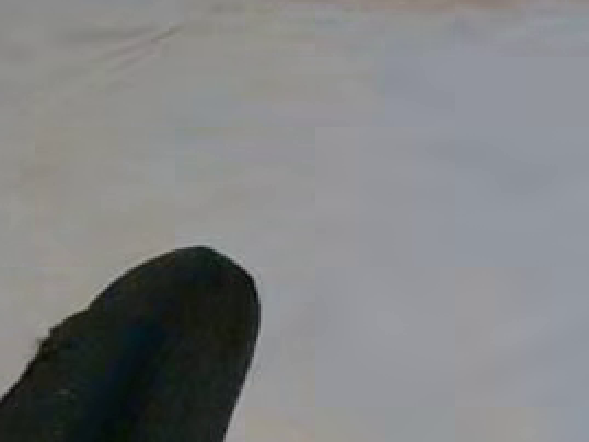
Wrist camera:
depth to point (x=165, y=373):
8 centimetres
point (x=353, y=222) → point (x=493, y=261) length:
9 centimetres
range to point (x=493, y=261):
43 centimetres
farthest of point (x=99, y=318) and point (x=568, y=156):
point (x=568, y=156)
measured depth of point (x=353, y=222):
49 centimetres
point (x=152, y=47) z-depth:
77 centimetres
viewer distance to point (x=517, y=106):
53 centimetres
